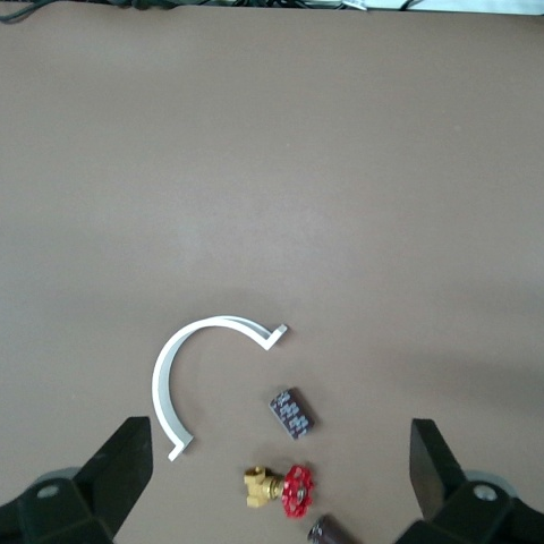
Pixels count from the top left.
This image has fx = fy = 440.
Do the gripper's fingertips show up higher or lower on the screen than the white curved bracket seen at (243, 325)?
In the image, the gripper's fingertips appear lower than the white curved bracket seen at (243, 325).
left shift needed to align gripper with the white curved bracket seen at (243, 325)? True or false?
True
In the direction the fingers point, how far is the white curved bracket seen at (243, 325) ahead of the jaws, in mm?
Around 304 mm to go.
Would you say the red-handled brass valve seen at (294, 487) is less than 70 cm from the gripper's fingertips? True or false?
True
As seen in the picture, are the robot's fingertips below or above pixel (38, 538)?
The robot's fingertips appear above pixel (38, 538) in the picture.
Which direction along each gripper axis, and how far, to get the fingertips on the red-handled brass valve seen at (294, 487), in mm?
Move 5 mm left, 176 mm down and 265 mm forward.
